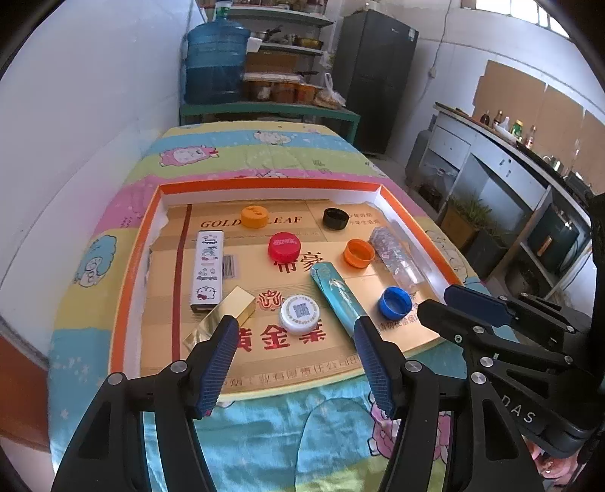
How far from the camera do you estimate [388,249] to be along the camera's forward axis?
23.1 centimetres

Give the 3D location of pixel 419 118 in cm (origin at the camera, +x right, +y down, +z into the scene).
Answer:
(115.2, -133.8, 168.9)

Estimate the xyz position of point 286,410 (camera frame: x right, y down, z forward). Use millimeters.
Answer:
(-7, 98, 130)

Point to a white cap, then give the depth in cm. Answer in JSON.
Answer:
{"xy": [299, 313], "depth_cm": 16.9}

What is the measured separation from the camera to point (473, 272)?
0.873 feet

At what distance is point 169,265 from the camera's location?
0.19 m

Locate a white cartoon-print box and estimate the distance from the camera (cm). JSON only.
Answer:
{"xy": [208, 271], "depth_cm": 17.9}

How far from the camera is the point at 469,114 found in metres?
1.22

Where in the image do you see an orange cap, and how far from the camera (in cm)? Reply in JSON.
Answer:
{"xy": [359, 252], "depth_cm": 23.9}

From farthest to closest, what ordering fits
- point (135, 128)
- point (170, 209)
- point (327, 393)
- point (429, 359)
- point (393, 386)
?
point (135, 128)
point (170, 209)
point (429, 359)
point (327, 393)
point (393, 386)

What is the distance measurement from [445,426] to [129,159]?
56.9 cm

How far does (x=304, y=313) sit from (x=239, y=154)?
1.121ft

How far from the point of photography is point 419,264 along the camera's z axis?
24.9 cm

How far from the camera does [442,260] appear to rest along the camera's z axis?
21.8 cm

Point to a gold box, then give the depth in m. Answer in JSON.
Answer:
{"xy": [234, 304], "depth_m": 0.159}

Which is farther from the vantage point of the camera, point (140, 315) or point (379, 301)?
point (379, 301)

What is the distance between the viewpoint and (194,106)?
0.72 meters

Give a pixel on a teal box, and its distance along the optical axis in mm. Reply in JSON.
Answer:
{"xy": [334, 293], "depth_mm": 186}

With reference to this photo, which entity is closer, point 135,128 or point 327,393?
point 327,393

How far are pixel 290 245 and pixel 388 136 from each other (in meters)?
2.32

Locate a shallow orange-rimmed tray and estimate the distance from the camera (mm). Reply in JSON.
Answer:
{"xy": [131, 265], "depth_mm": 152}

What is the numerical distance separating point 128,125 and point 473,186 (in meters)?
1.65

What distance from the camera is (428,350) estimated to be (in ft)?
0.57
